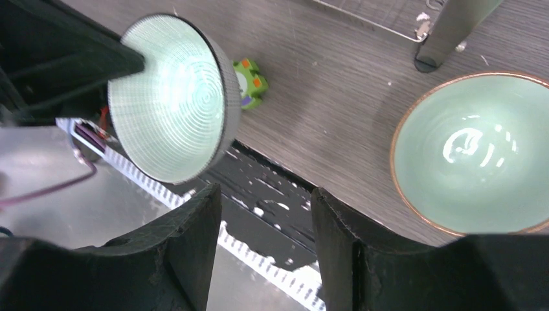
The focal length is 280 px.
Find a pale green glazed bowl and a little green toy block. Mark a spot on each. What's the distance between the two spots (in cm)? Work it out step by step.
Pale green glazed bowl: pixel (469, 146), depth ≈ 23.4 cm
Little green toy block: pixel (252, 82), depth ≈ 30.4 cm
Offset in the image plane ≈ 20.1 cm
Depth offset = 30.4 - 23.4 = 7.0 cm
Straight-line distance = √(offset in the image plane² + depth offset²) = √(20.1² + 7.0²) = 21.3 cm
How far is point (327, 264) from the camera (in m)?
0.11
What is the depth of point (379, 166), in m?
0.28
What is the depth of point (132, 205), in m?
0.42
